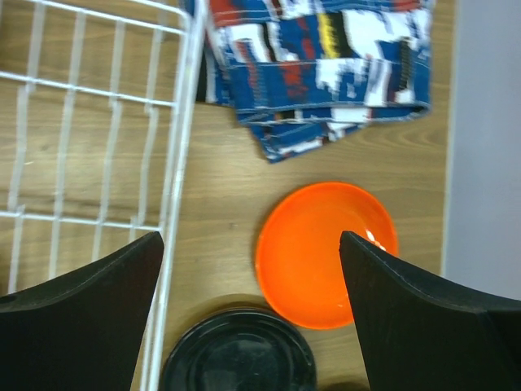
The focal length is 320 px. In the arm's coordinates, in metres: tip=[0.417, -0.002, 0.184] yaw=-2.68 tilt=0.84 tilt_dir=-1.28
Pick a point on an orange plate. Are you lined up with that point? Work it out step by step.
Orange plate: at (317, 252)
Where the gripper would land if it went straight down: (224, 209)
Offset right in the picture ≈ 0.096 m
Offset up in the picture ≈ -0.047 m
Picture right, in the arm's axes = (cos(yaw), sin(yaw)) = (cos(-2.68), sin(-2.68)) = (-0.895, -0.445)
Picture up, in the arm's axes = (-sin(yaw), cos(yaw)) = (0.445, -0.895)
Move = offset right * picture right + offset up * picture up = 0.096 * (-0.895, -0.445) + (-0.047) * (0.445, -0.895) = (-0.107, -0.001) m
Goal = tip + move = (0.417, -0.002) + (-0.107, -0.001) = (0.310, -0.003) m
Length of the move = sqrt((-0.107)^2 + (-0.001)^2) = 0.107 m
Lined up (within 0.02 m)? 0.107 >= 0.02, so no
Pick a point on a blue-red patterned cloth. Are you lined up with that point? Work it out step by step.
Blue-red patterned cloth: at (317, 66)
Where the gripper would land if it went straight down: (224, 209)
Offset right in the picture ≈ 0.080 m
Offset up in the picture ≈ 0.127 m
Picture right, in the arm's axes = (cos(yaw), sin(yaw)) = (cos(-2.68), sin(-2.68)) = (-0.895, -0.445)
Picture up, in the arm's axes = (-sin(yaw), cos(yaw)) = (0.445, -0.895)
Move = offset right * picture right + offset up * picture up = 0.080 * (-0.895, -0.445) + 0.127 * (0.445, -0.895) = (-0.015, -0.149) m
Goal = tip + move = (0.417, -0.002) + (-0.015, -0.149) = (0.402, -0.151) m
Length of the move = sqrt((-0.015)^2 + (-0.149)^2) = 0.150 m
Lined up (within 0.02 m)? 0.150 >= 0.02, so no
